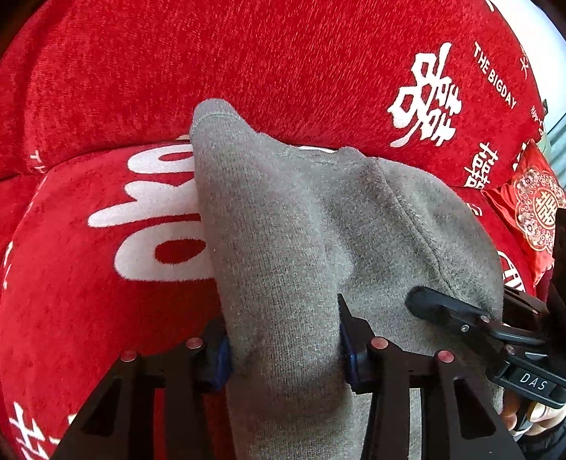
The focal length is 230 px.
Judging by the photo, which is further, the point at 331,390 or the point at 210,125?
the point at 210,125

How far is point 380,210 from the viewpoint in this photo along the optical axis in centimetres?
14.7

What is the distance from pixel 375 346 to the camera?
71 millimetres

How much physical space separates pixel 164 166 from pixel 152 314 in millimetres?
172

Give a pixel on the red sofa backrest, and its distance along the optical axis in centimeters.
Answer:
(270, 62), 18.4 centimeters

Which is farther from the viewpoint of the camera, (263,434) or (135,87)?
(135,87)

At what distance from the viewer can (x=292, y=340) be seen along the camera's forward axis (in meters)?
0.078

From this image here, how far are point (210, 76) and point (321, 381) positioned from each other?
0.825 feet

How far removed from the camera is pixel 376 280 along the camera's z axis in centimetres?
12.4

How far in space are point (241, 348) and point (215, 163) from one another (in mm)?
89

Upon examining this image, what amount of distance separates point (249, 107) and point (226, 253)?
0.649 feet

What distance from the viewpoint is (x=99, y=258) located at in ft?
0.497

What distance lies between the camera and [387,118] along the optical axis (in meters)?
0.267

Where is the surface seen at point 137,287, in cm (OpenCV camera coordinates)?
(-11.5, 4.4, 14.9)

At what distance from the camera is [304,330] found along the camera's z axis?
0.264ft

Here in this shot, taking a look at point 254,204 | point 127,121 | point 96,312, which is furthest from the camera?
point 127,121

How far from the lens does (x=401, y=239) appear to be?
0.441ft

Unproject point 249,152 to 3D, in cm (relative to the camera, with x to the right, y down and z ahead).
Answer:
(-1.8, -4.2, 11.8)

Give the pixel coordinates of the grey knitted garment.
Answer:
(285, 225)
